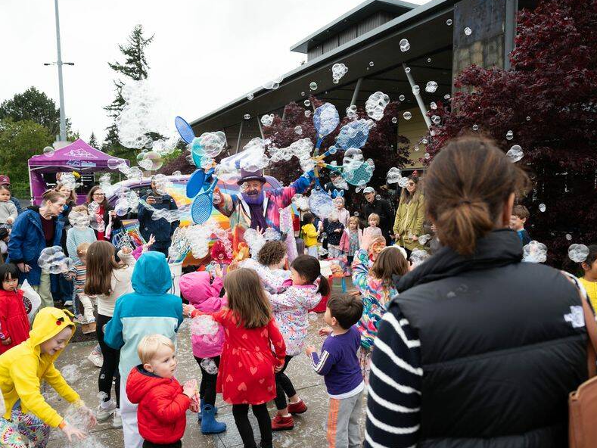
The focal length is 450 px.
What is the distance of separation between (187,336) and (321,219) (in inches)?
182

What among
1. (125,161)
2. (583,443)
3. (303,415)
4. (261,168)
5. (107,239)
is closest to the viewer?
(583,443)

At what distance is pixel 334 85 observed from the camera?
14.6m

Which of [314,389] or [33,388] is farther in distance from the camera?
[314,389]

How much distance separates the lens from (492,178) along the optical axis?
113cm

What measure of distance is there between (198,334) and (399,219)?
5293mm

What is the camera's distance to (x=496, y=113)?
6.07m

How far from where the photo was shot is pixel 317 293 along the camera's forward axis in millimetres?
3391

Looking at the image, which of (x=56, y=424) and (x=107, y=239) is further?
(x=107, y=239)

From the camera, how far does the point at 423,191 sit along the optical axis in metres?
1.27

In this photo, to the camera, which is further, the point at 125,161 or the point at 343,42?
the point at 343,42

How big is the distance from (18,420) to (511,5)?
337 inches

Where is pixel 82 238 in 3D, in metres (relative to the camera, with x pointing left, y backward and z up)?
(2.76, -5.69, -0.18)

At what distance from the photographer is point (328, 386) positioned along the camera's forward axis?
9.41 ft

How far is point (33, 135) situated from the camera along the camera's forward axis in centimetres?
3769

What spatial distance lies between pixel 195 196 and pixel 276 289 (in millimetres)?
1629

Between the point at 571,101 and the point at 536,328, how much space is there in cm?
544

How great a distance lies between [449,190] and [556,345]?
451 mm

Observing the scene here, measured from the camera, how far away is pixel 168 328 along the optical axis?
9.74ft

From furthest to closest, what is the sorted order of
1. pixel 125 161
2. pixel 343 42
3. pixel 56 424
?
pixel 343 42 → pixel 125 161 → pixel 56 424

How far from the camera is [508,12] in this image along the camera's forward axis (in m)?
7.56

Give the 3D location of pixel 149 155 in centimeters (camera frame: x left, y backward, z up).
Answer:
(169, -511, 78)

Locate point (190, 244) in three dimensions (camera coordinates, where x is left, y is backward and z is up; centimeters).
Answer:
(144, -599, -28)
